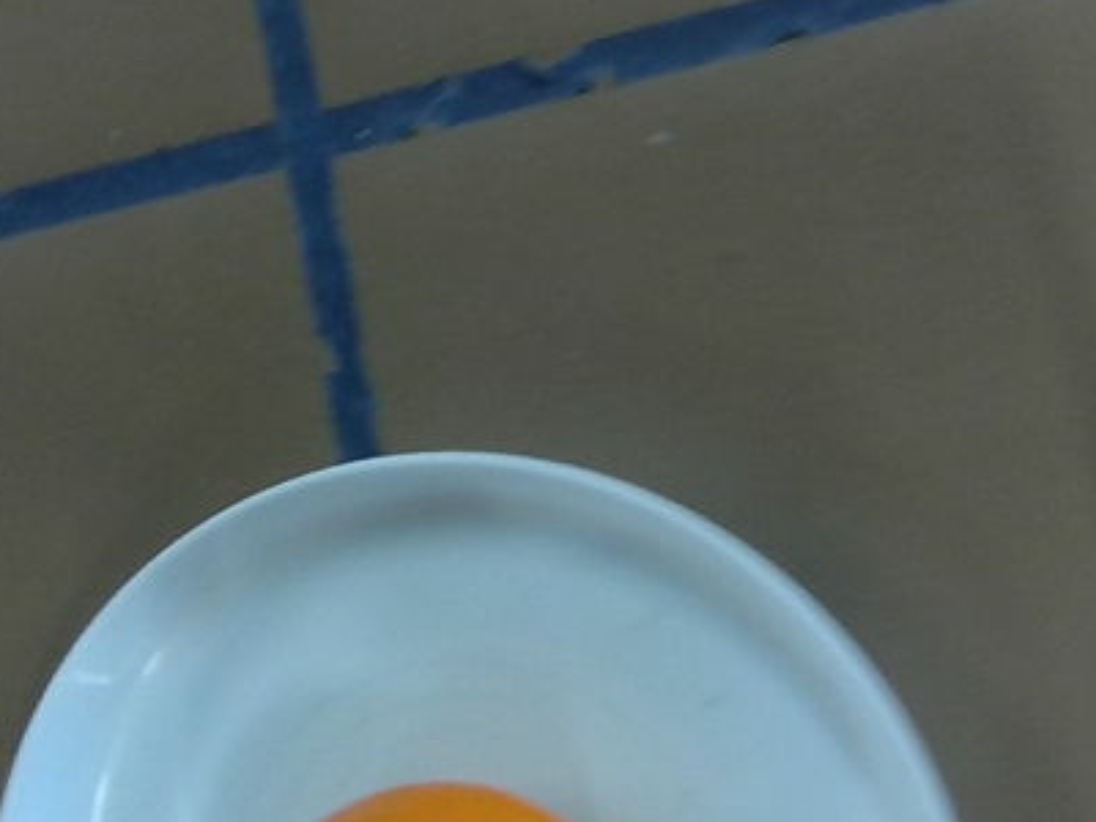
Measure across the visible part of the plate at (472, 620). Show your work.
Physical size ~ 16.9 cm
Edges: (28, 727), (911, 727)
Size in the image = 911 - 28 = 883 px
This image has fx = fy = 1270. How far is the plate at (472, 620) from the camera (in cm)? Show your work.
Depth = focal length * physical size / size in the image = 1270 * 16.9 / 883 = 24.3 cm
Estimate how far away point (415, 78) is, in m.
0.26
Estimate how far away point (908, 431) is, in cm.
23.6
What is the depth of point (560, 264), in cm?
25.0
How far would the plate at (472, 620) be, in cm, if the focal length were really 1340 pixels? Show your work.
Depth = focal length * physical size / size in the image = 1340 * 16.9 / 883 = 25.6 cm
